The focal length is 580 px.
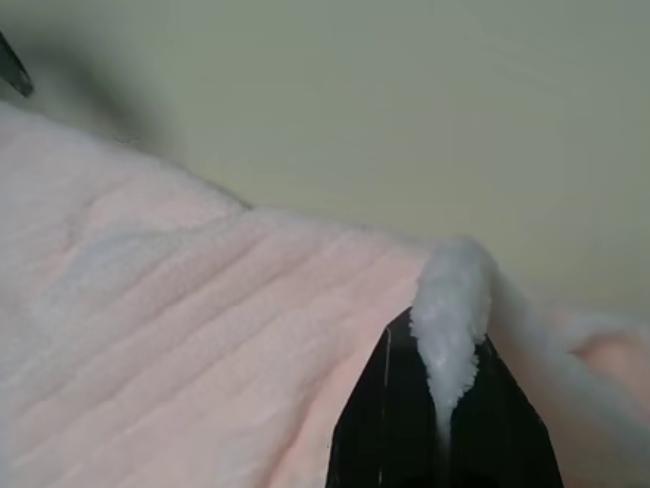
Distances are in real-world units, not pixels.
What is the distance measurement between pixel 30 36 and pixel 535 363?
0.251 metres

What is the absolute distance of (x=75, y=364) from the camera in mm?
218

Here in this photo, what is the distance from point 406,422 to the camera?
91mm

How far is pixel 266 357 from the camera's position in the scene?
21.2 centimetres

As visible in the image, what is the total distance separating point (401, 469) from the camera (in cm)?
8.1

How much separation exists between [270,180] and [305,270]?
40 mm

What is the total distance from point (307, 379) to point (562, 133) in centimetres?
13.9

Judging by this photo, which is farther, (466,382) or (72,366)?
(72,366)

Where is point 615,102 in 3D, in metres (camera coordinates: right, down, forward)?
(0.118, -0.057, 0.230)

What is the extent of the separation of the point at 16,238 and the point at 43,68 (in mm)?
77

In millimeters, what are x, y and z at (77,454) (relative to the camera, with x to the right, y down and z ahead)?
(-88, 75, 207)

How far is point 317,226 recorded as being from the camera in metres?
0.224

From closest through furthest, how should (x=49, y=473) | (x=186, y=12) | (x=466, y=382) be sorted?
1. (x=466, y=382)
2. (x=49, y=473)
3. (x=186, y=12)

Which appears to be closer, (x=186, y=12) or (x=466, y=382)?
(x=466, y=382)

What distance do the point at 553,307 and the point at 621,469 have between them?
6.3cm

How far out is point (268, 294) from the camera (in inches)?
8.63

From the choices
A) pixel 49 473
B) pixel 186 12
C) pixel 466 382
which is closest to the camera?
pixel 466 382

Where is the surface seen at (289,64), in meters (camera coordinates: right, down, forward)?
(-0.014, -0.075, 0.249)

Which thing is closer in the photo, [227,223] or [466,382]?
[466,382]

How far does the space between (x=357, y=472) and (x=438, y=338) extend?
3.4cm

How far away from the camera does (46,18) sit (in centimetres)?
27.0

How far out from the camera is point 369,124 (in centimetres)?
23.6

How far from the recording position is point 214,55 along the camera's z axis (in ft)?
0.836
